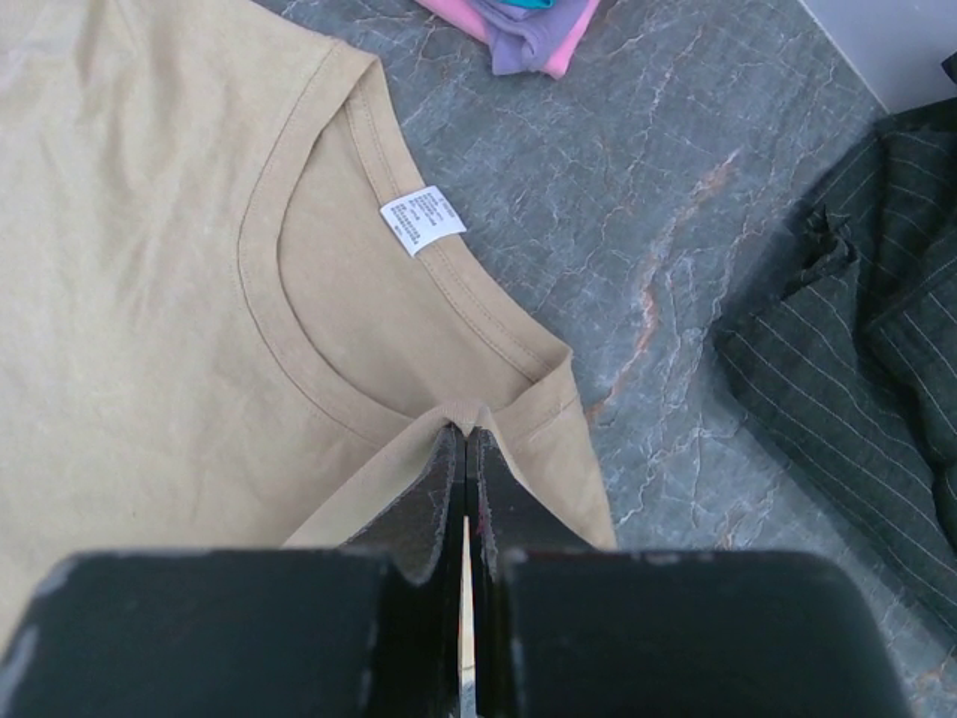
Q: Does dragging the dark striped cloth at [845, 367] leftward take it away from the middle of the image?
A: no
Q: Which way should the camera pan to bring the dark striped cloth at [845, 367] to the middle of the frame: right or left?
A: right
